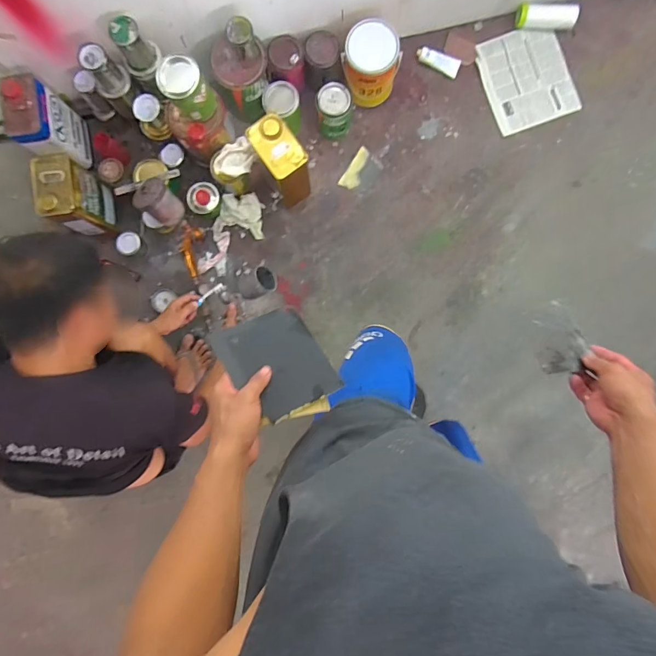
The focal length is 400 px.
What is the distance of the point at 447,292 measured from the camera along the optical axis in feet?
4.34

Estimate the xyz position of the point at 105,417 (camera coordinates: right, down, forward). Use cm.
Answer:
(-46.2, 18.7, 82.8)

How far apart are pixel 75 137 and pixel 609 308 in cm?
182.8

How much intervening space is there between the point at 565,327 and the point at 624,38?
1321mm

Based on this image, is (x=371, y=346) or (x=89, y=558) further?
(x=89, y=558)

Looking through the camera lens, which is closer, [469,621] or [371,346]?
[469,621]

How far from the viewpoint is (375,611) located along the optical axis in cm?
19.2

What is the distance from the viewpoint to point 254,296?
1.12 metres

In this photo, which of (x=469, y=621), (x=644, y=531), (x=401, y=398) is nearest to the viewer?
(x=469, y=621)

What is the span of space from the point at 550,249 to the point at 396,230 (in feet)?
1.74

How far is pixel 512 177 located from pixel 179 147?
106.1 centimetres

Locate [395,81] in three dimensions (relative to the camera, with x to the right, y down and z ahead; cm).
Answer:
(21.9, -79.9, 132.0)

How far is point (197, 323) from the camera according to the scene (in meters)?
1.28

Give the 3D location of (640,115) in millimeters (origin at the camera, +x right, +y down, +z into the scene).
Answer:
(995, -673, 1291)

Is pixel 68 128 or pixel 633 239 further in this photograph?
pixel 633 239

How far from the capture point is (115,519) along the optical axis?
132.2 centimetres

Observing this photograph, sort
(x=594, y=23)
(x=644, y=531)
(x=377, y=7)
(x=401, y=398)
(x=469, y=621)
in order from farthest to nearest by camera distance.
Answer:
1. (x=594, y=23)
2. (x=377, y=7)
3. (x=401, y=398)
4. (x=644, y=531)
5. (x=469, y=621)

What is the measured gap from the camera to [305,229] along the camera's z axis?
1321mm

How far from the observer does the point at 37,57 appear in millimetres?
1153

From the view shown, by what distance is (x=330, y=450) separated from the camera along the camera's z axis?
1.656 feet

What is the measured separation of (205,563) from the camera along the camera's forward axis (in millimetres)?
370

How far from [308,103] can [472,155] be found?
0.56 m

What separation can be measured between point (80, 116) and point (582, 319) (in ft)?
5.90
